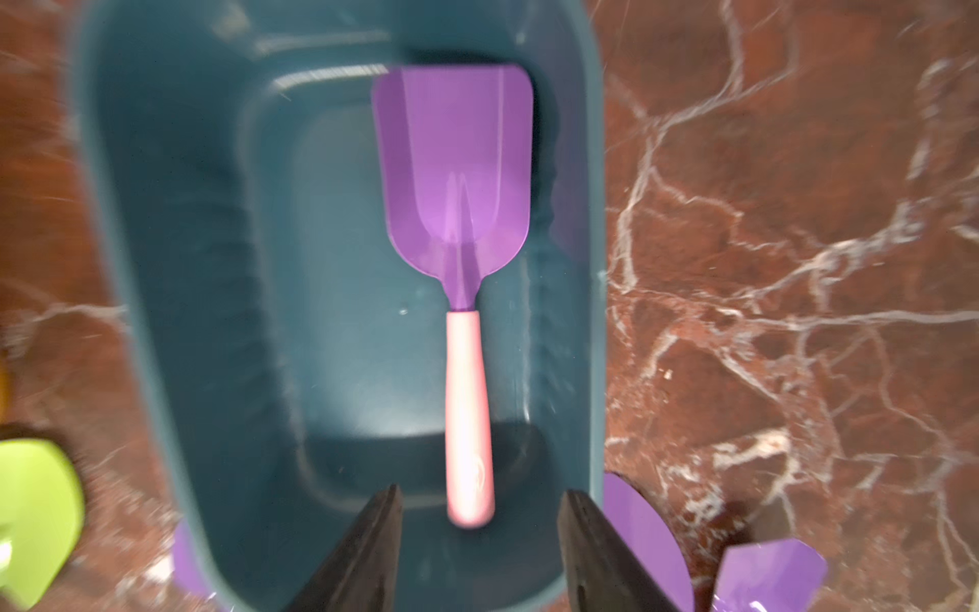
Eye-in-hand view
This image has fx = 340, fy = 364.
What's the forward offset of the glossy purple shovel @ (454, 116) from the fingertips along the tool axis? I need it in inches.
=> Close to 4.2 inches.
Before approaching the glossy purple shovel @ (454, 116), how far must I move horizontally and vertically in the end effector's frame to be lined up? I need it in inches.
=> Shift 0.5 inches left and 3.6 inches up.
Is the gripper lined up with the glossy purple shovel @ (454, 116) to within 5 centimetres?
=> No.
